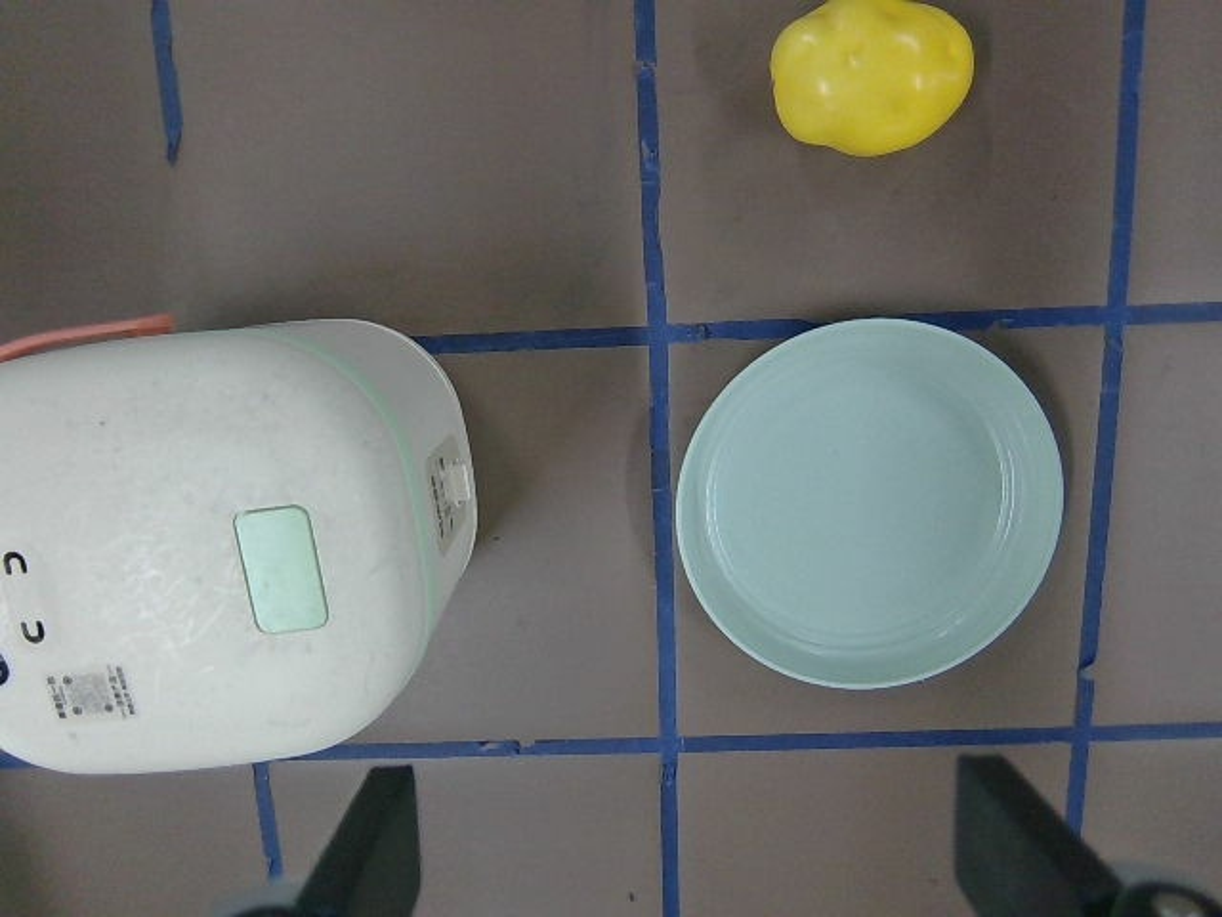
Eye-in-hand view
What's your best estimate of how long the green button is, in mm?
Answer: 45 millimeters
